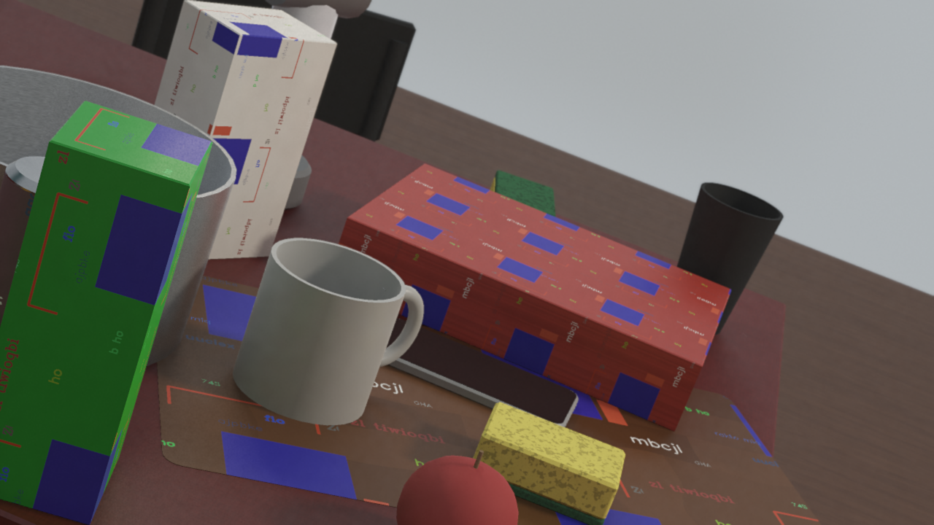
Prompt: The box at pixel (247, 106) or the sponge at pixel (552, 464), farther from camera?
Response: the box

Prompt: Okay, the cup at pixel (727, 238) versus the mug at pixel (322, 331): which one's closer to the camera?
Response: the mug

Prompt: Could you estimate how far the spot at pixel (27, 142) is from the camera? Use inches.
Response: 42.8 inches

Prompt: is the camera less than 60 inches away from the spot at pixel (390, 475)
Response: yes

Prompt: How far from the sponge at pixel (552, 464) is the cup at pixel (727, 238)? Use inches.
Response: 16.9 inches

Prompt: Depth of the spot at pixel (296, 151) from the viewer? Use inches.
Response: 47.0 inches

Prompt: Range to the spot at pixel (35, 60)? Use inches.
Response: 58.1 inches

